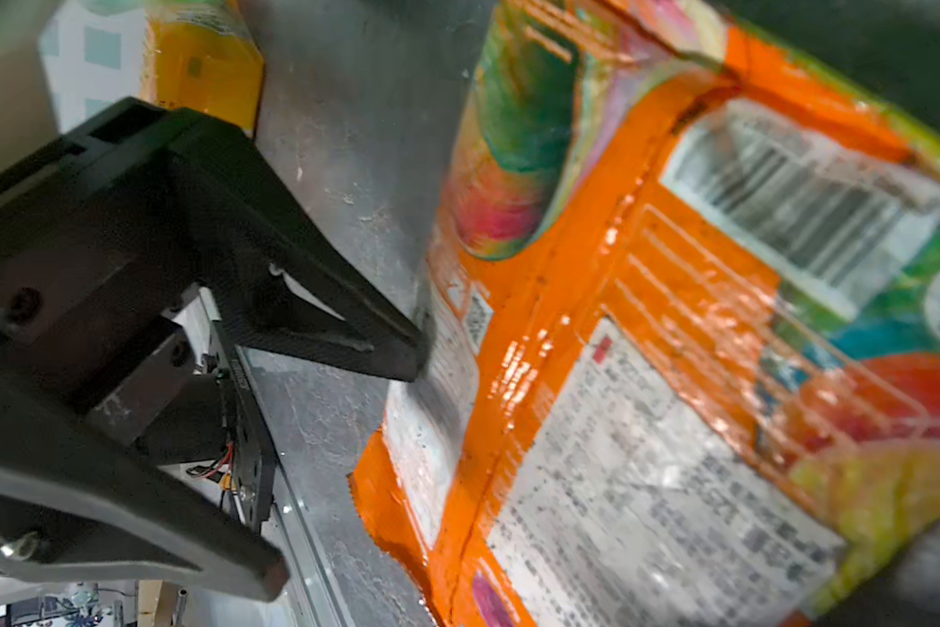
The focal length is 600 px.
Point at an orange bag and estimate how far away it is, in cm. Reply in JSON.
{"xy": [756, 316], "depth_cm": 8.5}
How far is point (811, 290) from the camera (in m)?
0.080
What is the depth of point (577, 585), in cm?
11.9
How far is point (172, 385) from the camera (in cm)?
18.8
